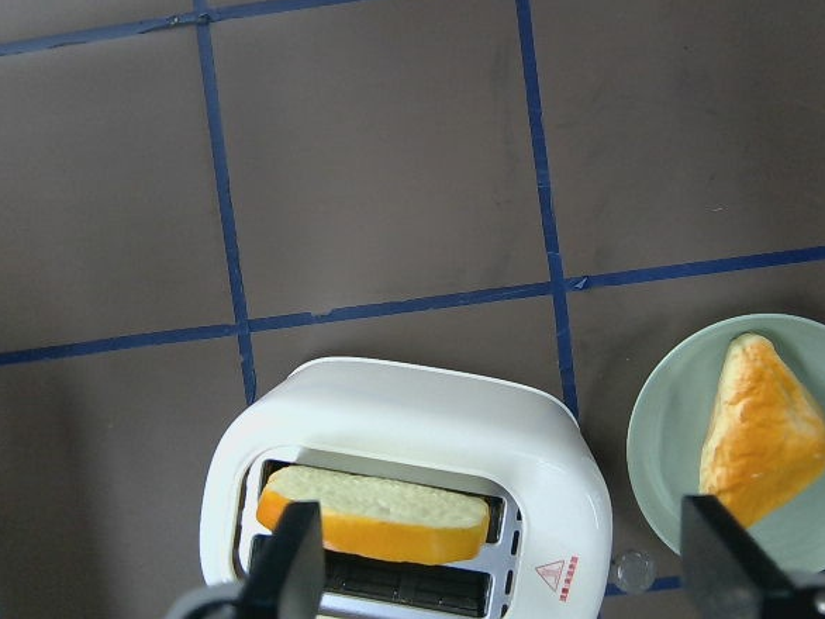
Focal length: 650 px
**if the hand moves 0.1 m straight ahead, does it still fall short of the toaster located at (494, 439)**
yes

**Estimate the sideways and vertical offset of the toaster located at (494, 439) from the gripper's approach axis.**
0.012 m to the right; 0.045 m down

